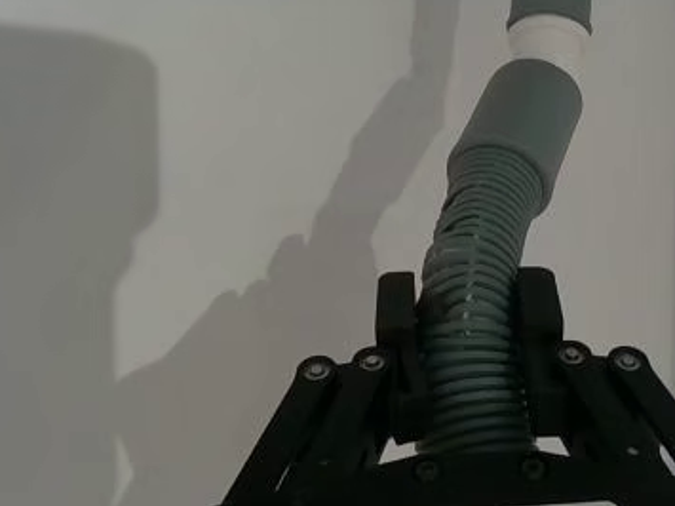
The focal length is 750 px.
The distance between the camera and pixel (210, 193) comes out to 211 millimetres.
Comparing pixel (634, 257) and pixel (464, 23), the smaller distance from the camera belongs to pixel (464, 23).
Of pixel (335, 71) and pixel (103, 151), the more distant from the viewpoint is pixel (335, 71).
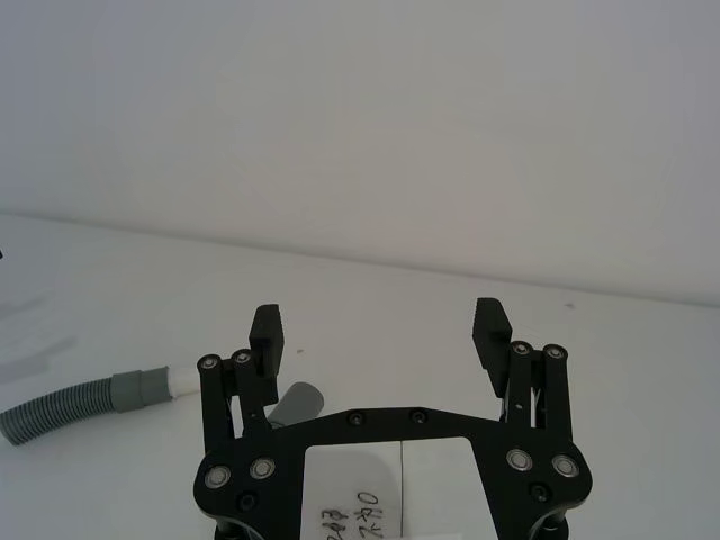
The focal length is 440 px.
The distance between the camera and pixel (339, 305) comes out to 427 millimetres.
Comparing pixel (396, 331) and pixel (520, 267), the smaller distance from the camera belongs to pixel (396, 331).
Of pixel (584, 368) and pixel (12, 440), the more distant from the viewpoint is pixel (584, 368).
